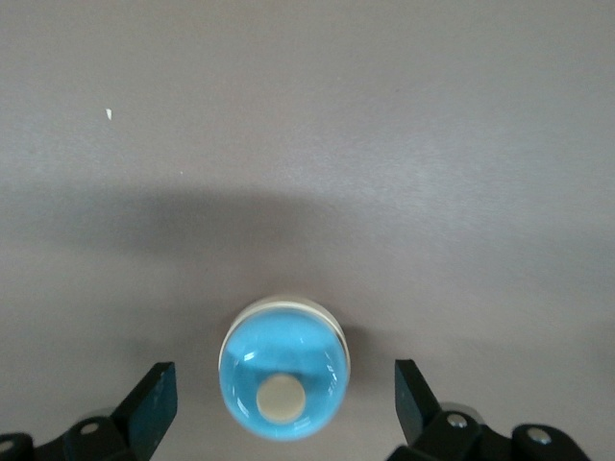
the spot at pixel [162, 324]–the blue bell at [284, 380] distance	77 mm.
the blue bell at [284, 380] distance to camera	152 mm.
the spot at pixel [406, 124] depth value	181 mm.
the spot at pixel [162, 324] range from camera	190 mm.
